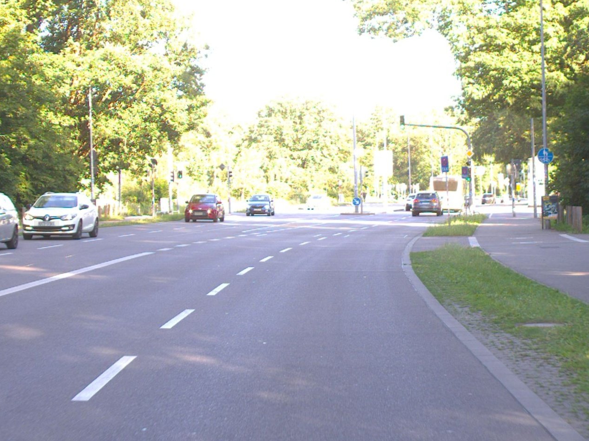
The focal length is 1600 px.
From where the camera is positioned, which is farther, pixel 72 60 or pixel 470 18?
pixel 72 60

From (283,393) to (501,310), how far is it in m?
8.18

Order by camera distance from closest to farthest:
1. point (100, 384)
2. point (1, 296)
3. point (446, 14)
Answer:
1. point (100, 384)
2. point (1, 296)
3. point (446, 14)

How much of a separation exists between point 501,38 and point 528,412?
62.1m

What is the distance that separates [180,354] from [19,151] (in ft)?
203

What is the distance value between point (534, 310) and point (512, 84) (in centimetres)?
5491

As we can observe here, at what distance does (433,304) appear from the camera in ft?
69.9

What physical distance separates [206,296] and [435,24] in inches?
1923

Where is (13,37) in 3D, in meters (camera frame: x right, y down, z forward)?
(-12.02, -7.79, 68.58)

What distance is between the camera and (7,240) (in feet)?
128

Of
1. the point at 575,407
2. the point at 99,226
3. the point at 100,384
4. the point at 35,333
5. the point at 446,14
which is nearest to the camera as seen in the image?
the point at 575,407

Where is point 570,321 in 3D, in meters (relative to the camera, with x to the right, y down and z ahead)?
(3.12, 1.14, 18.07)

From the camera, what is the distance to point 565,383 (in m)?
12.7

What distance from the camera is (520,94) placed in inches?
2883

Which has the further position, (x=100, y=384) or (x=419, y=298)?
(x=419, y=298)

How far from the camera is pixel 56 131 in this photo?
7687 cm

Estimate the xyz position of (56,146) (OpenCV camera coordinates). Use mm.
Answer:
(-10875, -3375, 73241)

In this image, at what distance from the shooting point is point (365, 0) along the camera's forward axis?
72647mm

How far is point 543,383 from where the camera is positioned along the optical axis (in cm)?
1272

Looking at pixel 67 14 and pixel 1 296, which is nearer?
pixel 1 296

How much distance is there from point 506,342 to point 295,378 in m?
3.69

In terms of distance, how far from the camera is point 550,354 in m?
14.7

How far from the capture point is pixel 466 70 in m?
74.6
